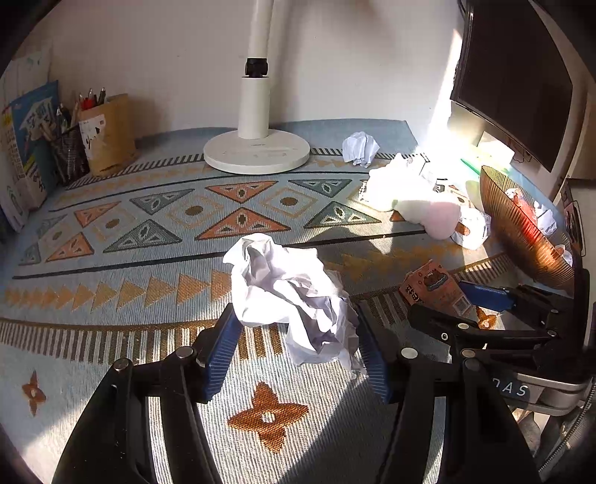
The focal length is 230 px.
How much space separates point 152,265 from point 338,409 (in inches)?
6.70

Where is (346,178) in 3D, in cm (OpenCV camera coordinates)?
(6.7, -9.3, 28.8)

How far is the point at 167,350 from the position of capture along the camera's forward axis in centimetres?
11.7

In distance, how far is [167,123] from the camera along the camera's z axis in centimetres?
32.1

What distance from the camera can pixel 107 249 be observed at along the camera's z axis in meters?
0.16

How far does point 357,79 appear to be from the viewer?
337 mm

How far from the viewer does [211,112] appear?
333mm

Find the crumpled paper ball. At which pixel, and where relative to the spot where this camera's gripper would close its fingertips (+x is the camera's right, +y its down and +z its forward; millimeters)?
(291,294), offset (-2, -15, -32)

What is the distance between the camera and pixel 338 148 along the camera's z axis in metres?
0.36

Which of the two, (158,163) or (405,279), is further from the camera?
(158,163)

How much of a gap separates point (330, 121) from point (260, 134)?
0.518 ft

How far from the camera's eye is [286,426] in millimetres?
97

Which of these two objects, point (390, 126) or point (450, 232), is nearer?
point (450, 232)

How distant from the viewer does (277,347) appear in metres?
0.13

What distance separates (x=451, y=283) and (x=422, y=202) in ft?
0.32

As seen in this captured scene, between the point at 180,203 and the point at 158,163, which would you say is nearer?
the point at 180,203

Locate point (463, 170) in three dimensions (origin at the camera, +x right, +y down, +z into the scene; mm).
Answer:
(429, -200, 443)

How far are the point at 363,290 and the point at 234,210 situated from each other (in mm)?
141
